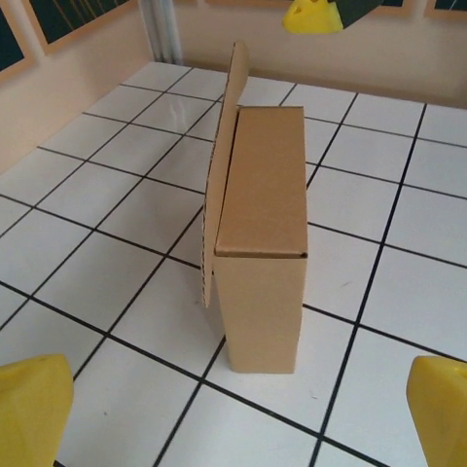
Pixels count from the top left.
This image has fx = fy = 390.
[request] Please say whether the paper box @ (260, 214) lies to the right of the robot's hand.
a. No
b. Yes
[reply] b
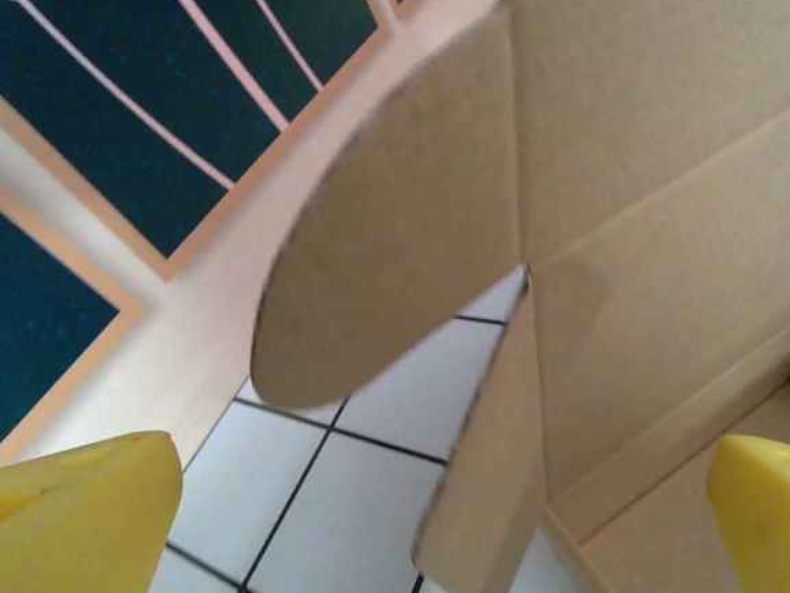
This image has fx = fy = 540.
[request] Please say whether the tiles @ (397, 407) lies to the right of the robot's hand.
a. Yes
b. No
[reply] b
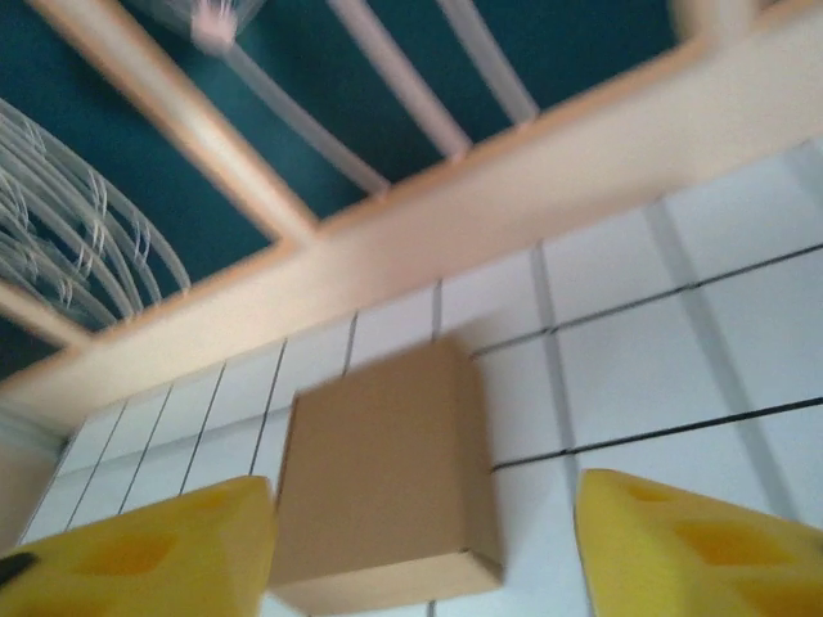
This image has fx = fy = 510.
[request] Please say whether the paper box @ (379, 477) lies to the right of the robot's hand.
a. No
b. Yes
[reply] a
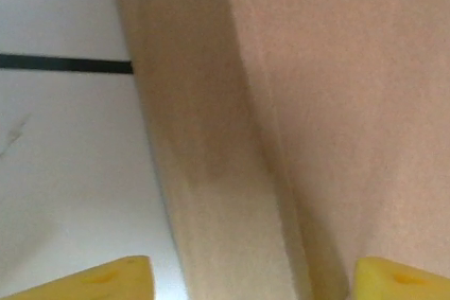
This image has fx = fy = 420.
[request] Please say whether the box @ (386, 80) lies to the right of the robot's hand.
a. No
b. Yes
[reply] b
